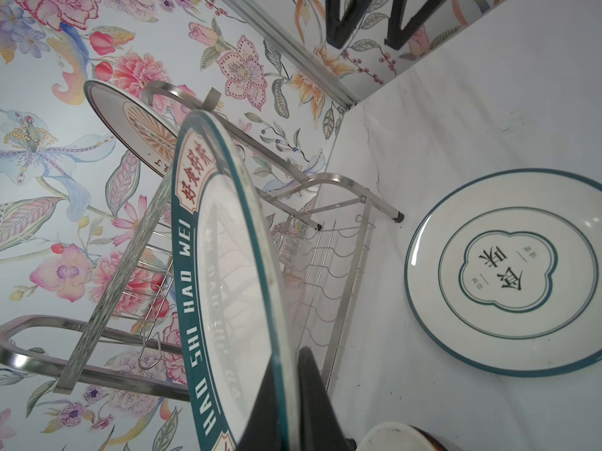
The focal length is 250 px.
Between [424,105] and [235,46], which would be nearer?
[424,105]

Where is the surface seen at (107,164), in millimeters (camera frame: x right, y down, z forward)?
(-401, -118, 508)

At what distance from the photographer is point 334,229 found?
0.570 meters

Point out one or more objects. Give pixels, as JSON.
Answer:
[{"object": "shiny steel wire dish rack", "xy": [24, 361]}]

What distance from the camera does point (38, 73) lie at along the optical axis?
457mm

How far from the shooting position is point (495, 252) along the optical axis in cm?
29.1

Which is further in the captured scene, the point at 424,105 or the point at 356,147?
the point at 356,147

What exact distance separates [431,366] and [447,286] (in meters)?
0.089

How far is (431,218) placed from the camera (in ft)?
1.147

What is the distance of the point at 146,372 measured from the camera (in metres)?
0.520

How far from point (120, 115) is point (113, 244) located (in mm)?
270

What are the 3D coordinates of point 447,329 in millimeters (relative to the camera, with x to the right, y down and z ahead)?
(164, 109, 293)

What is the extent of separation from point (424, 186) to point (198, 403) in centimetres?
39.6

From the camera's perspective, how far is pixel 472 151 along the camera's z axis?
367mm

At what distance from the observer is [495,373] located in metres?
0.251

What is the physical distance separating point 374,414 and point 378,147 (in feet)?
1.484

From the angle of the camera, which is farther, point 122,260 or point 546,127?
point 546,127

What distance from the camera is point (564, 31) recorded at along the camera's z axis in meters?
0.331
